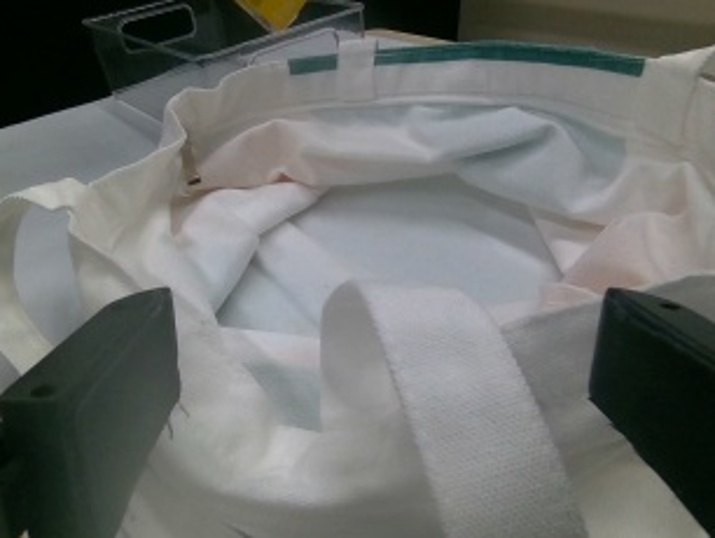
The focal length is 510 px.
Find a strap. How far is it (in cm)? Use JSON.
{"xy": [475, 431], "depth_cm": 8.6}
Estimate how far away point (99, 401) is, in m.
0.067
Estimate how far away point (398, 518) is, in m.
0.124
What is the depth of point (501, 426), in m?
0.086
